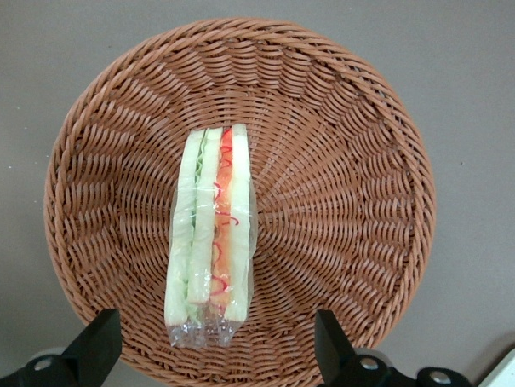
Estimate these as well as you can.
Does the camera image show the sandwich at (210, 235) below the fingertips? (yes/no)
no

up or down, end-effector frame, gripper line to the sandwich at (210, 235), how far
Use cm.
up 2.9 cm

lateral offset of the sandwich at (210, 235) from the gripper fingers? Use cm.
left 0.9 cm

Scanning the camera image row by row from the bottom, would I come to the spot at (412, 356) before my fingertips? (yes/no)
yes

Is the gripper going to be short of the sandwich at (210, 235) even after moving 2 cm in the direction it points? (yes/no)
yes

